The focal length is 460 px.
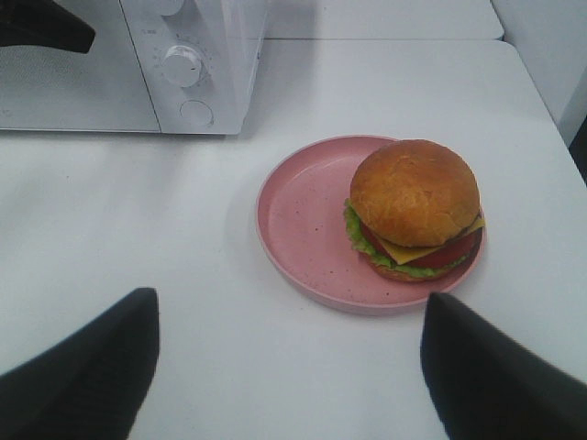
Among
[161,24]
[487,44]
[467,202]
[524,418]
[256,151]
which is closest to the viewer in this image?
[524,418]

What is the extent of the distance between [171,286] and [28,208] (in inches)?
7.58

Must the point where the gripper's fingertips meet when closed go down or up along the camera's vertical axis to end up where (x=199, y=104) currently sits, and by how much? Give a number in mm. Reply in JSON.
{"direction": "up", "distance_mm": 136}

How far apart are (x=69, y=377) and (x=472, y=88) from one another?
593 mm

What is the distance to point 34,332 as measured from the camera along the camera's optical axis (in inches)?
15.16

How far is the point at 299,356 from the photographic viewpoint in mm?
358

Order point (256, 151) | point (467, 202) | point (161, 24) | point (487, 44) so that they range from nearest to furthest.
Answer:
point (467, 202) < point (161, 24) < point (256, 151) < point (487, 44)

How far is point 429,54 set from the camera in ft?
2.08

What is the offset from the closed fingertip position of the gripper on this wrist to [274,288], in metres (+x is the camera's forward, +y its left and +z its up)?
(0.279, 0.017, -0.042)

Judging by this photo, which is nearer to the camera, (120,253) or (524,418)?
(524,418)

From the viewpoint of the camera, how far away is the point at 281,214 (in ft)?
1.48

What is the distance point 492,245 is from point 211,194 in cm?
27.6

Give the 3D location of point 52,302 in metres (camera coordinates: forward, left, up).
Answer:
(0.403, 0.209, -0.086)

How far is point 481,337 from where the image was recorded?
9.3 cm

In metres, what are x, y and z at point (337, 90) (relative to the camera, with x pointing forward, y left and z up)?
(0.590, -0.057, 0.146)

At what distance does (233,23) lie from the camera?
45.0cm

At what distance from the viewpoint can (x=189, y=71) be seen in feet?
1.43

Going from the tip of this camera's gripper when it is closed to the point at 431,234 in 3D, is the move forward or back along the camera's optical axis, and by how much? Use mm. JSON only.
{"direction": "forward", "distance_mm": 214}

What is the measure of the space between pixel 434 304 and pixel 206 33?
14.88 inches

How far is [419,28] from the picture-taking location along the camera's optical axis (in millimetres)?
682

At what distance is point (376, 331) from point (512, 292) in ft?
0.40

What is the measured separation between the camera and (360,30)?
0.69m

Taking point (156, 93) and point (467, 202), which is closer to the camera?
point (467, 202)

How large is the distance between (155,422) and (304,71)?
0.46 m

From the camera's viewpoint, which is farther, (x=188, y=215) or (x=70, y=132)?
(x=70, y=132)

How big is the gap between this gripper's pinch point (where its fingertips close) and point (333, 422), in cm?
24.0

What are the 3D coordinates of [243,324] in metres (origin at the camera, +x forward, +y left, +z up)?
(0.379, 0.042, -0.099)
